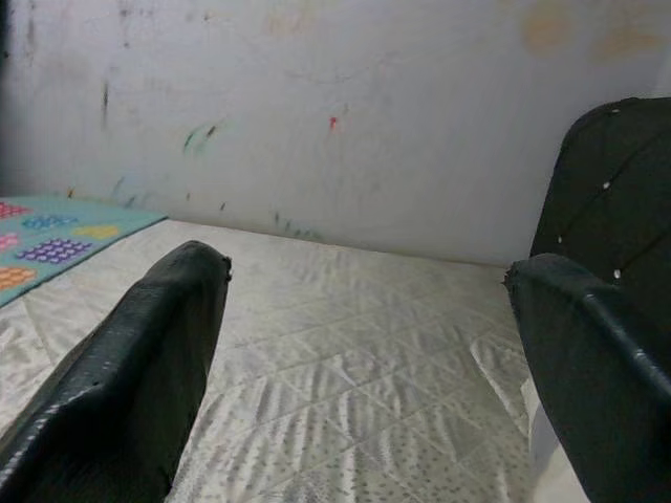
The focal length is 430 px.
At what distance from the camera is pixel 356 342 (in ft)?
2.76

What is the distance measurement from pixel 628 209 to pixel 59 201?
1.55 meters

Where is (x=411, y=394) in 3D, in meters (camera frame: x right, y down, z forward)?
(0.118, 0.252, 0.712)

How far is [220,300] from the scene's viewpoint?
0.10m

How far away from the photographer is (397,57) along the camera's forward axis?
1.24 meters

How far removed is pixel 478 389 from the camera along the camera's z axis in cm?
75.8

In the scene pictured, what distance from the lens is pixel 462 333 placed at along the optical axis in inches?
36.93

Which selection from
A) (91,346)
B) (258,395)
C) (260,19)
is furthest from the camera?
(260,19)

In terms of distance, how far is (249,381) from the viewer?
0.68 meters

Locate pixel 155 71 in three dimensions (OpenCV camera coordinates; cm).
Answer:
(-55.3, -51.1, 128.2)

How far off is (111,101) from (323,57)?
0.66 metres

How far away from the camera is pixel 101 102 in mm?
1313

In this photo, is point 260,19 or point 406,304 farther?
point 260,19

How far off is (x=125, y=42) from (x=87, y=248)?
63.9 cm

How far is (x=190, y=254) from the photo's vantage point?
8.9 cm

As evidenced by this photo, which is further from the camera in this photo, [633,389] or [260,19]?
[260,19]

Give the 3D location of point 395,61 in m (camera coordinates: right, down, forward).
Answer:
(0.160, -0.525, 1.244)

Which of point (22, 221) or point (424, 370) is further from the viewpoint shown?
point (22, 221)

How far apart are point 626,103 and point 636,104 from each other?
0.06 meters

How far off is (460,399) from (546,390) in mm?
689

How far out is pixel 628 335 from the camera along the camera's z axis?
0.221ft

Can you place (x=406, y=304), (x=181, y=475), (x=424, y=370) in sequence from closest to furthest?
(x=181, y=475) → (x=424, y=370) → (x=406, y=304)

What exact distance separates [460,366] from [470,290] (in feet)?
1.24
